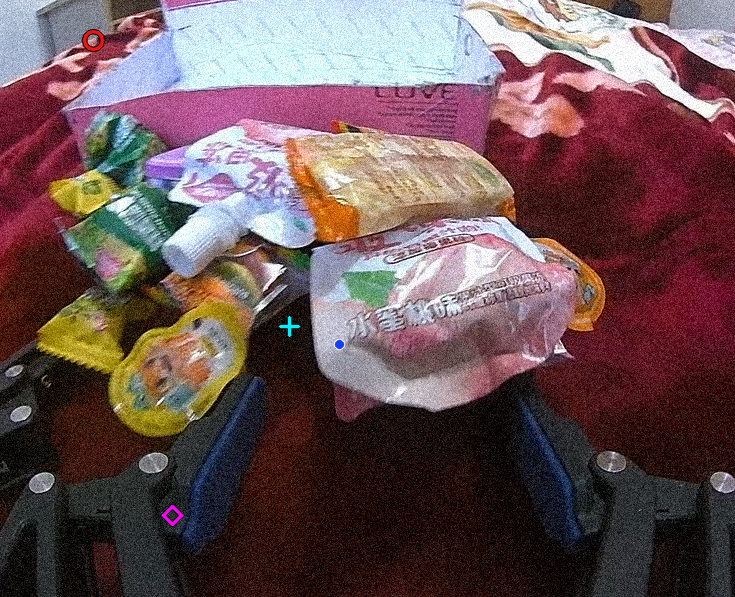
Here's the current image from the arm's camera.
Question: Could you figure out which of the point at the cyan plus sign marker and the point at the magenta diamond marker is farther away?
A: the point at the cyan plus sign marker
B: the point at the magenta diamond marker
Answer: A

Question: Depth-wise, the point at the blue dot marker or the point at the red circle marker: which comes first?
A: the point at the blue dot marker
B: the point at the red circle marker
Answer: A

